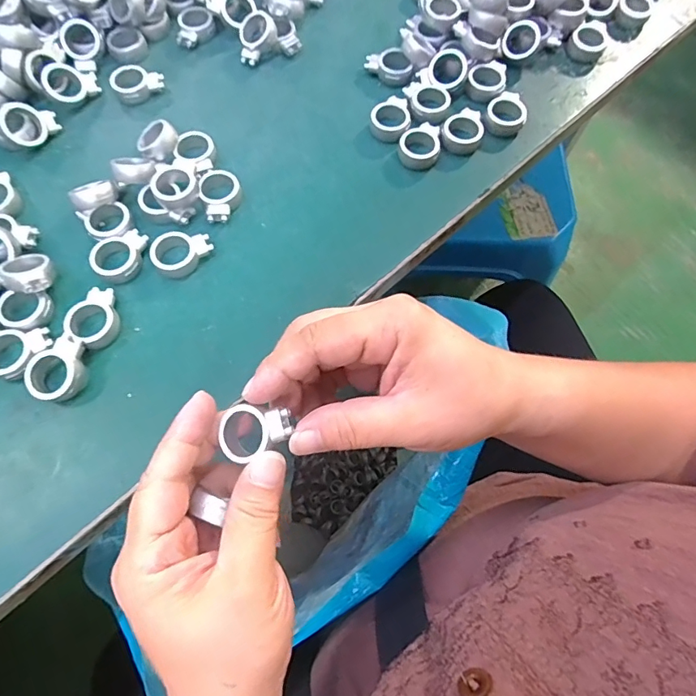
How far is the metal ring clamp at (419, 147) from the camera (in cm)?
29.5
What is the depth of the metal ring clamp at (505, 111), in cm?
30.5
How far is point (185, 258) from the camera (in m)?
0.26
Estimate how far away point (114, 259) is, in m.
0.26
